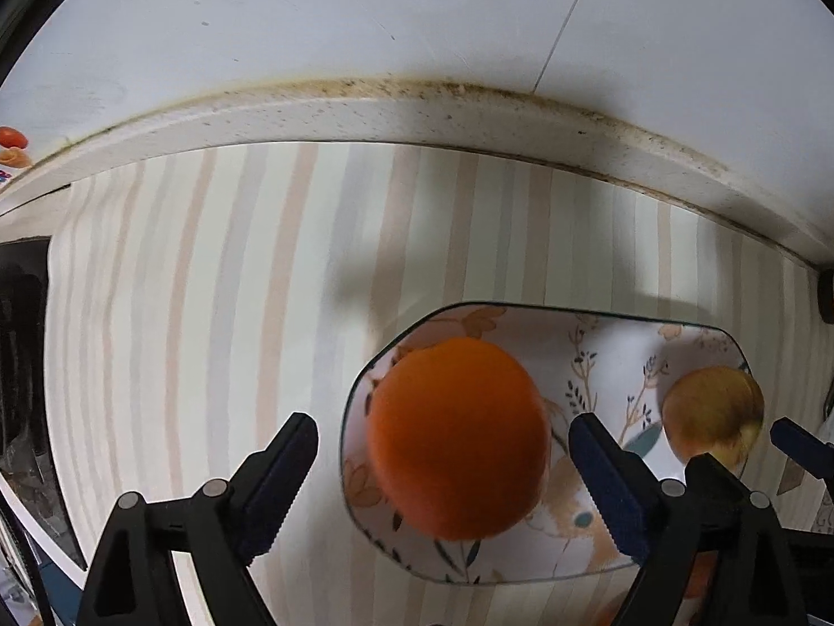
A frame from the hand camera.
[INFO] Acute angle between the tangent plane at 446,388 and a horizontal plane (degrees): 30
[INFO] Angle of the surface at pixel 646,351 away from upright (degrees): 57
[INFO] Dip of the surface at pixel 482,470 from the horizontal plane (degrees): 6
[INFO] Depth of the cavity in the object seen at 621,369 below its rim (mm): 21
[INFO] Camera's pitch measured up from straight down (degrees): 4
